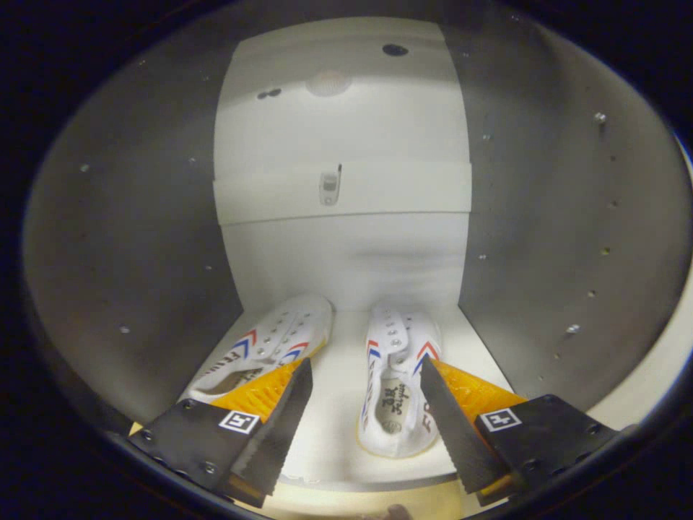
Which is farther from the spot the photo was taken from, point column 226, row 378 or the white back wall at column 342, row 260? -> white back wall at column 342, row 260
